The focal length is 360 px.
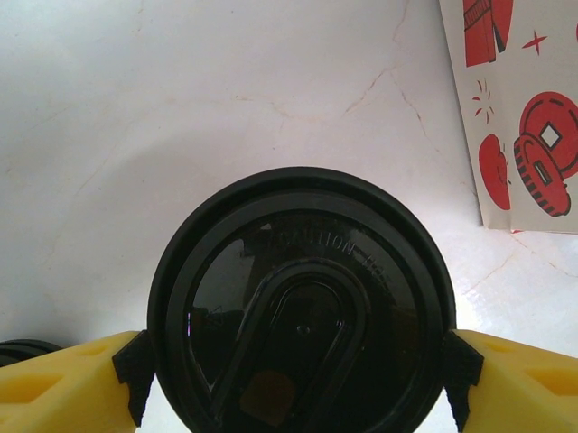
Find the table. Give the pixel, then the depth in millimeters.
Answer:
[181,108], 216 millimeters

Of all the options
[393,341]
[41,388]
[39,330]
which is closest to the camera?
[41,388]

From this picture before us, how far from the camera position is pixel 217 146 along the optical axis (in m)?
0.21

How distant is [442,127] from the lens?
0.706ft

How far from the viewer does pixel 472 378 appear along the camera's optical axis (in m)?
0.08

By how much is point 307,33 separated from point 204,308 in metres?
0.19

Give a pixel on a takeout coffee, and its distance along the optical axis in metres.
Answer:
[298,343], 0.090 metres

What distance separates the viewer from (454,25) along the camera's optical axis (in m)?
0.20

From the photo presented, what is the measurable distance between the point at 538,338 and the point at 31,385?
0.808 ft

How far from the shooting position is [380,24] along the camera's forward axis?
0.716 ft

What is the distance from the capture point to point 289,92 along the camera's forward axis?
0.710 feet

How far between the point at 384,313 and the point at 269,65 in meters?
0.18

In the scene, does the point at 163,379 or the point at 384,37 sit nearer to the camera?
the point at 163,379

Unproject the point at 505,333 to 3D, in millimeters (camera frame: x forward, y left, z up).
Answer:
(209, -128, -70)

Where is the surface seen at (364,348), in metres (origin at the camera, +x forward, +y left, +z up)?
(0.090, -0.019, -0.034)

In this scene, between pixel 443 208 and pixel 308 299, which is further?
pixel 443 208

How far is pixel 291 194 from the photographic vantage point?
9.2cm

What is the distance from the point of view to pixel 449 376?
0.09 metres

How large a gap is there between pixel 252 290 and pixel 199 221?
0.02 meters
